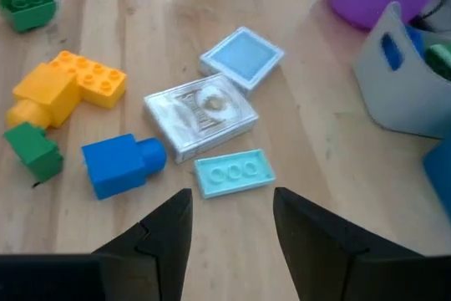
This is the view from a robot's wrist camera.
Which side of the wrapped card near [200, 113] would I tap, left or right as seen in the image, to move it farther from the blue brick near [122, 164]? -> left
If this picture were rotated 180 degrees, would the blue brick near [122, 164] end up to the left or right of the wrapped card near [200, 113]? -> right
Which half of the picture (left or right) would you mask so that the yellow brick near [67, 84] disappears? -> left
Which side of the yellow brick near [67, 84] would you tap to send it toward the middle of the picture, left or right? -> left
